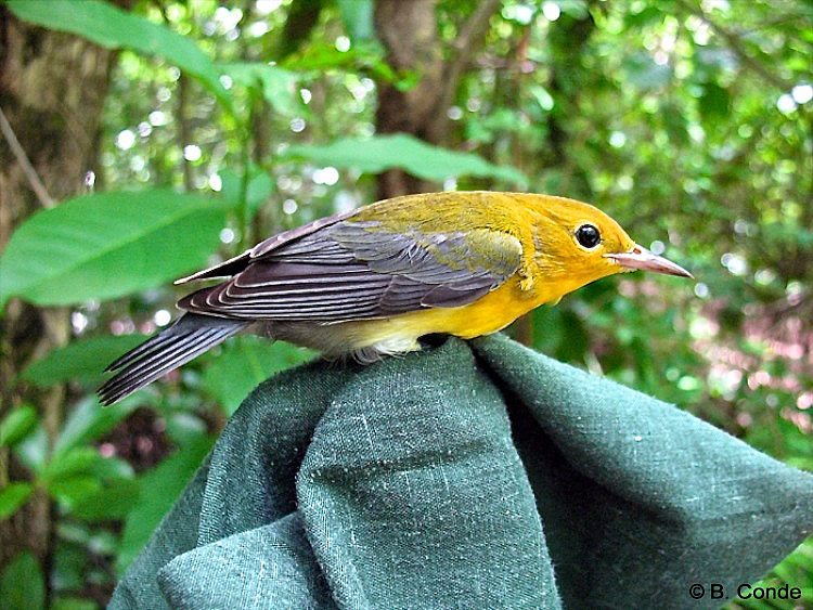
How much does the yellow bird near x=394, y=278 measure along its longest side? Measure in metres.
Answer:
Roughly 0.125 metres.
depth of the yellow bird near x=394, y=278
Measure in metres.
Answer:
About 0.232 metres from the camera.
